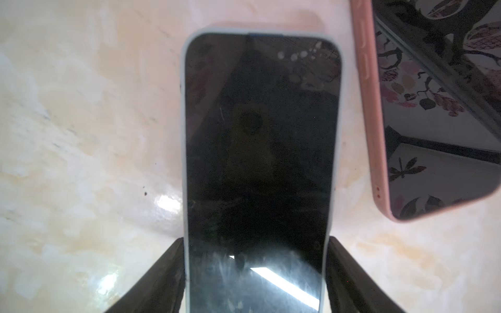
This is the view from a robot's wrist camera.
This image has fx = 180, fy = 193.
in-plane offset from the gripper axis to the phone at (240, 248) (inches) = 0.2 to the left; 0.4 up
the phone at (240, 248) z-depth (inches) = 3.3
